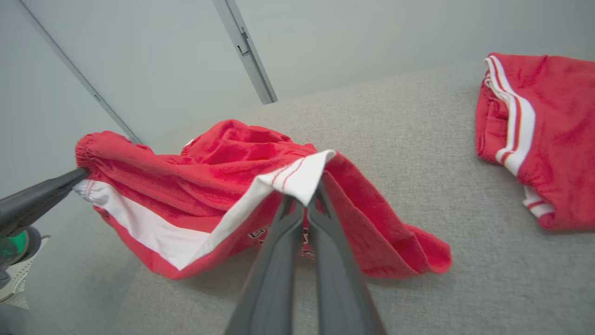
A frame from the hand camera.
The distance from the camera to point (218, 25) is 70.5 centimetres.
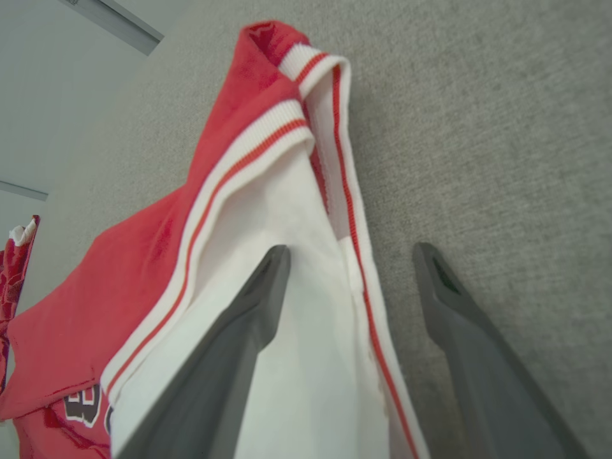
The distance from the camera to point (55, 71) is 73.0 centimetres.
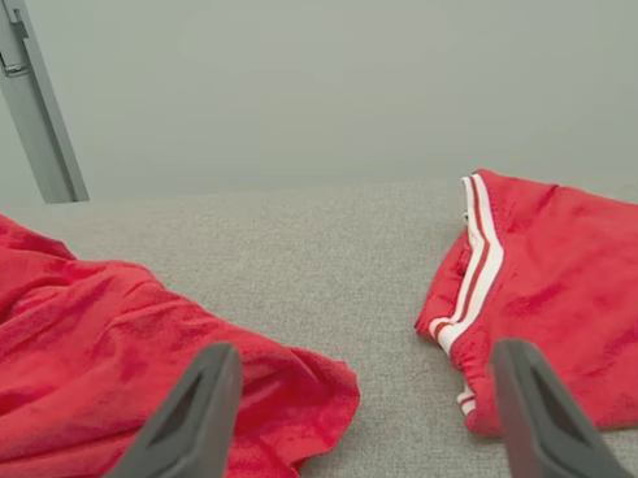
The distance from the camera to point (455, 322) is 28.5 centimetres.
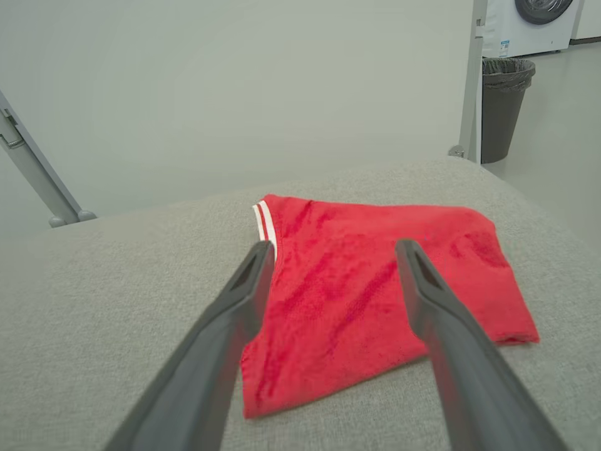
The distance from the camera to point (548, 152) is 114.1 centimetres.
